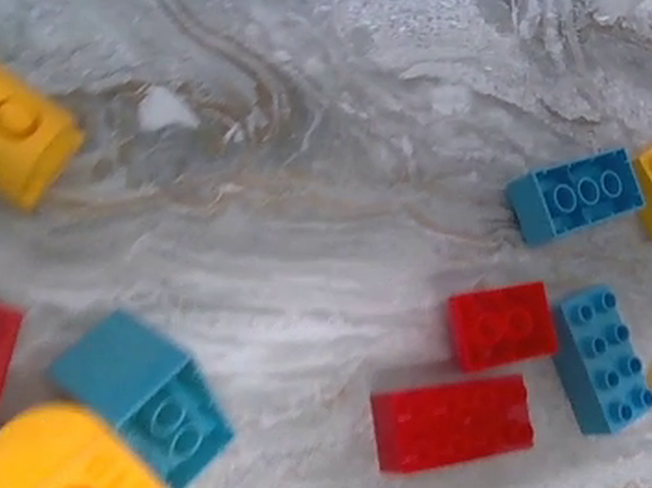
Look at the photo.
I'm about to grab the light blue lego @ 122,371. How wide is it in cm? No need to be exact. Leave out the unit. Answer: 3
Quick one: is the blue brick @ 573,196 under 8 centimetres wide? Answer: yep
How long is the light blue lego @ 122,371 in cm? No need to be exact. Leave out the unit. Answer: 6
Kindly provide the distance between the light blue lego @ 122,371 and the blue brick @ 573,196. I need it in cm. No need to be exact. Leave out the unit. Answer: 21
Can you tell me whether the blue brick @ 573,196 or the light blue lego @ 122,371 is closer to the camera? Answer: light blue lego
